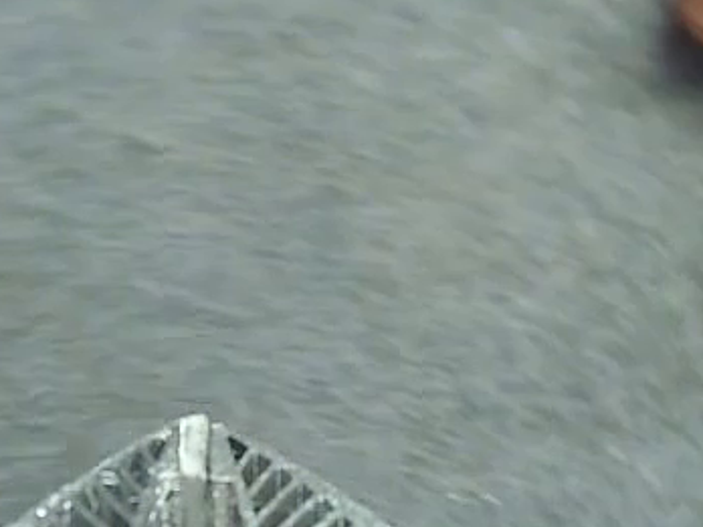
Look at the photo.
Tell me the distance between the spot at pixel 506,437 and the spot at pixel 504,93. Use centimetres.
about 4.6 centimetres
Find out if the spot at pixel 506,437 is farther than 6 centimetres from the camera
yes
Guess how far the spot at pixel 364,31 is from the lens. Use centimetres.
about 12.2 centimetres
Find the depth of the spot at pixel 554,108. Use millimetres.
about 127 millimetres
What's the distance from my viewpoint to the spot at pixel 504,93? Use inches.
about 5.0 inches
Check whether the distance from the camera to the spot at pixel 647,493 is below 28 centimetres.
yes
